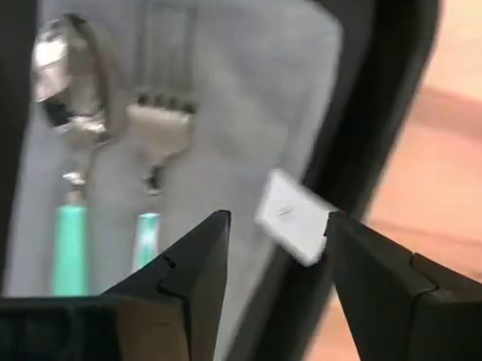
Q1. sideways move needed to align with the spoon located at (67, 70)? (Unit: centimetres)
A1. Roughly 9.4 centimetres to the left.

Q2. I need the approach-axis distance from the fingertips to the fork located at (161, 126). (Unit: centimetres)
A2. Something like 6.4 centimetres.

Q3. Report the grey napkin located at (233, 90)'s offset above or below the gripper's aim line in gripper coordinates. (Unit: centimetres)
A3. It's 3.5 centimetres up in the gripper's frame.

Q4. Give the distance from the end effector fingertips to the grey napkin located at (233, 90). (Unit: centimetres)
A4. roughly 8.2 centimetres

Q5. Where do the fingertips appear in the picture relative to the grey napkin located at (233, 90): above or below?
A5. In the picture, the fingertips are below the grey napkin located at (233, 90).

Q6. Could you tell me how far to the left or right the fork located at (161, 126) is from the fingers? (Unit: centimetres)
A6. 5.3 centimetres to the left or so.

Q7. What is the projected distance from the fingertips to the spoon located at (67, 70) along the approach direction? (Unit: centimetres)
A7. 6.5 centimetres from the fingertips.

